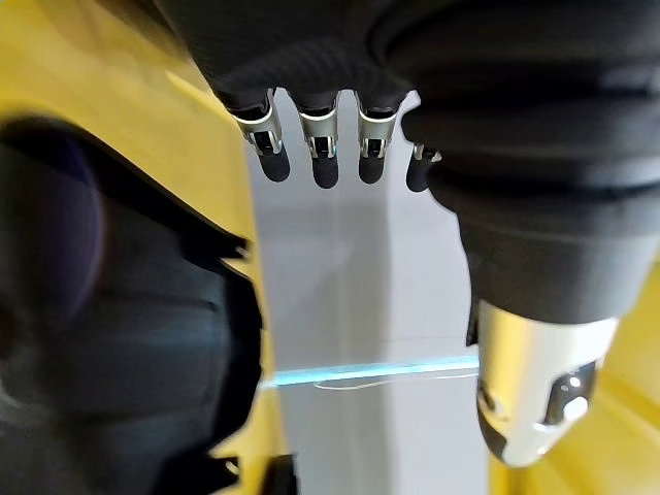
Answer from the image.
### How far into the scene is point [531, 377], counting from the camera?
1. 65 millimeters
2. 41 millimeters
1. 65 millimeters

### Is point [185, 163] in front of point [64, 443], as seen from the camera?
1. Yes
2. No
2. No

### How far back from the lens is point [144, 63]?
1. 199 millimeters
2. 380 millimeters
1. 199 millimeters

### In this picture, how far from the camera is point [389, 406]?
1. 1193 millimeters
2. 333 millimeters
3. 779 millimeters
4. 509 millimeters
3. 779 millimeters

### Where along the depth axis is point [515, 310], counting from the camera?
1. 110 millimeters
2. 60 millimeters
2. 60 millimeters

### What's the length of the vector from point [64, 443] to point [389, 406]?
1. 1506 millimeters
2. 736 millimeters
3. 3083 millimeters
2. 736 millimeters

